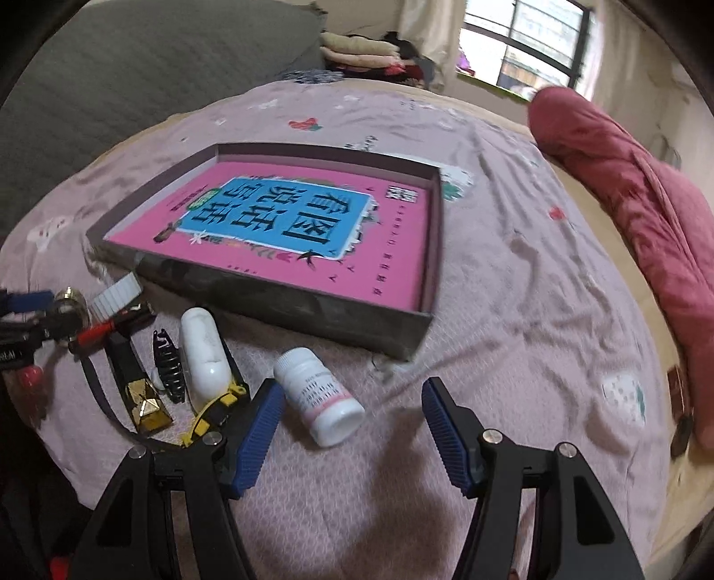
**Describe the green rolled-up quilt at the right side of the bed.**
The bundled quilt on the right is pinkish red, not green.

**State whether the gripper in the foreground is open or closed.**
It is open.

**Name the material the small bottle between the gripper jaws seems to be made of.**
Plastic

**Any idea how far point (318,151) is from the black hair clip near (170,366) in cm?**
Roughly 28.0 centimetres.

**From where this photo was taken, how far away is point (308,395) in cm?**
11.7 centimetres or so.

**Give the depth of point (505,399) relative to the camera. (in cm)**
It's 13.7 centimetres away.

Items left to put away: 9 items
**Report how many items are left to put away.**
There are 9 items left to put away.

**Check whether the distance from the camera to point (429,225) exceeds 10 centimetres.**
Yep.

